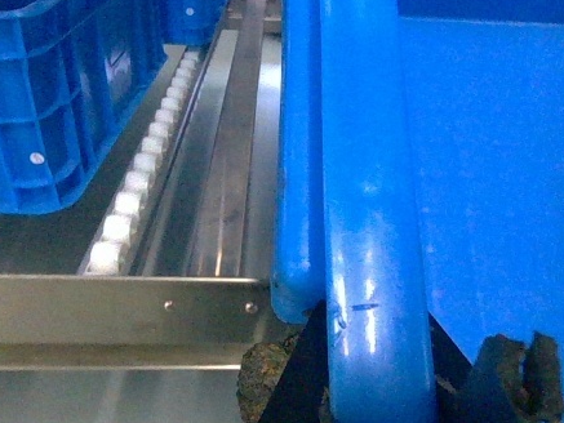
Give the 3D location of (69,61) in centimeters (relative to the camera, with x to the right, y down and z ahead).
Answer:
(-17.3, -12.4, 43.7)

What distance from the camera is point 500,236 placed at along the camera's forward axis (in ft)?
0.794

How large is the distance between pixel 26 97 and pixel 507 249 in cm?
34.5

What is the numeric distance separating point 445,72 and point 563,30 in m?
0.085

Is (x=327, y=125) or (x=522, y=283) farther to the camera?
(x=522, y=283)

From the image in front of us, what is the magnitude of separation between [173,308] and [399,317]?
0.315 metres

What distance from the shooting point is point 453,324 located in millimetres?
220

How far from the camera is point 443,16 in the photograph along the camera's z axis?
11.58 inches

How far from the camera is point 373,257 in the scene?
0.259 feet

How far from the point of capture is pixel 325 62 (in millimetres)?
94

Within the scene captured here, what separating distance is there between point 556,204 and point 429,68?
3.88 inches

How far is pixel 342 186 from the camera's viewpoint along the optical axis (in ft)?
0.276

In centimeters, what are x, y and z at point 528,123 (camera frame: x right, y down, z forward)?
(13.2, -4.7, 26.7)

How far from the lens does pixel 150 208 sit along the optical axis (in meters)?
0.500

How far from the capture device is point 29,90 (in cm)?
38.9

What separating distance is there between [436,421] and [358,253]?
0.087 ft

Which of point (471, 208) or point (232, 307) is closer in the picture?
point (471, 208)

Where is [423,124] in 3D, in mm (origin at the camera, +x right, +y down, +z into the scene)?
(74, -45, 265)

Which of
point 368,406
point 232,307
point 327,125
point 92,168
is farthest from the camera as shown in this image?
point 92,168

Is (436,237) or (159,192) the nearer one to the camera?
(436,237)

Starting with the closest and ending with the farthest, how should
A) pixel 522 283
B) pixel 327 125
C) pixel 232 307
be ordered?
pixel 327 125
pixel 522 283
pixel 232 307

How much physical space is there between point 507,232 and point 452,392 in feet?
0.631

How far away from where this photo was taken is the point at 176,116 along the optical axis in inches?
25.85
